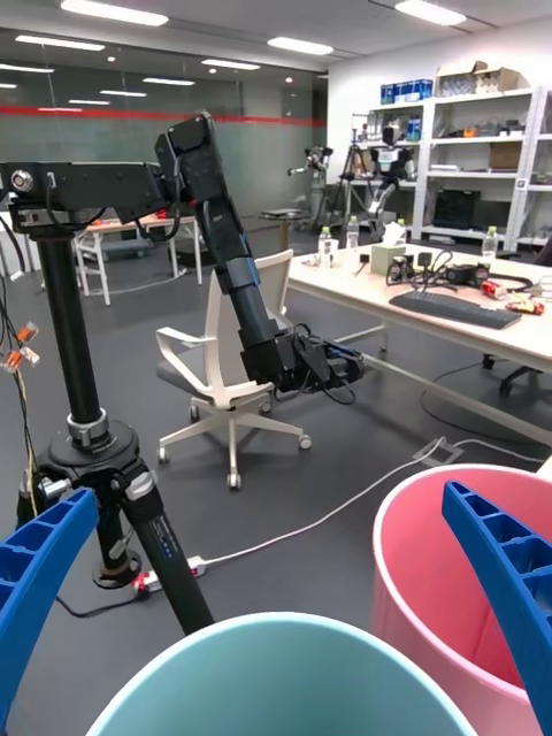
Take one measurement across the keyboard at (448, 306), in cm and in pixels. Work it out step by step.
Actual size ≈ 43.0 cm
Endpoints: (396, 296), (516, 321)
Size in pixels = √((516 - 396)² + (321 - 296)²) = 123 px
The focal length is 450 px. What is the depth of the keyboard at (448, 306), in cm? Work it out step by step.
Distance = focal length × actual size / size in pixels = 450 × 43.0 / 123 = 157.3 cm
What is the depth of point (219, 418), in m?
2.124
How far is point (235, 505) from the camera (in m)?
1.815
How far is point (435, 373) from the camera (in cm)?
289.6
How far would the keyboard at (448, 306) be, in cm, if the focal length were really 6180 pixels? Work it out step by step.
Distance = focal length × actual size / size in pixels = 6180 × 43.0 / 123 = 2160.5 cm
